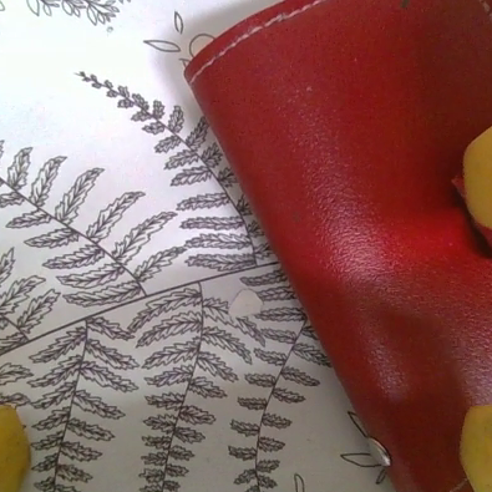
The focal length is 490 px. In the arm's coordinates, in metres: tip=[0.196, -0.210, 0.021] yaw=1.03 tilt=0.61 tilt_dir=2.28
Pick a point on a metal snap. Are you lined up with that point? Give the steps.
Metal snap: at (380, 451)
Going straight down, the gripper lands at: (248, 414)
Gap right in the image ≈ 0.027 m
Gap up in the image ≈ -0.007 m
Image right, in the arm's axes = (cos(yaw), sin(yaw)) = (cos(1.03), sin(1.03)) = (0.515, 0.857)
Image up, in the arm's axes = (-sin(yaw), cos(yaw)) = (-0.857, 0.515)
Move = gap right × image right + gap up × image up = 0.027 × (0.515, 0.857) + (-0.007) × (-0.857, 0.515) = (0.020, 0.020) m
Target = tip + move = (0.196, -0.210) + (0.020, 0.020) = (0.216, -0.190) m
Length of the move = √(0.020² + 0.020²) = 0.028 m
Lined up (within 0.02 m)? 0.028 ≥ 0.02, so no
